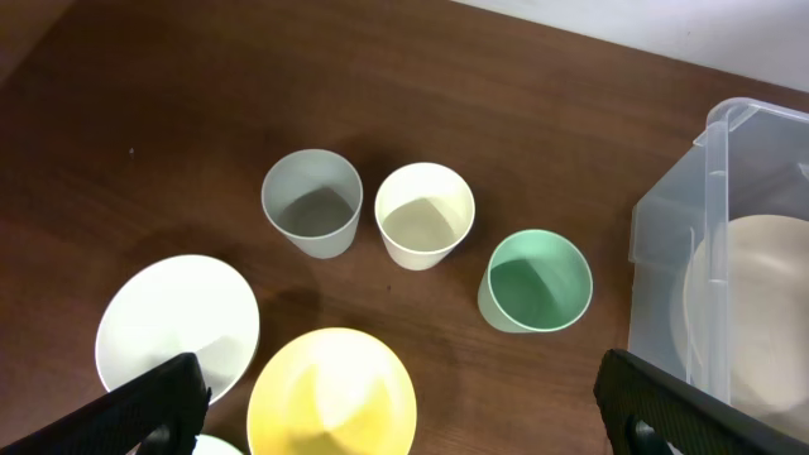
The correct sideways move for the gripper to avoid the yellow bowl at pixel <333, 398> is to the right.
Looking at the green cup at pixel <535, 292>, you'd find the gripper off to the left in this shot.
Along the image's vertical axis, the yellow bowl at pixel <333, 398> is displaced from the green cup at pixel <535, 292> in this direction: down.
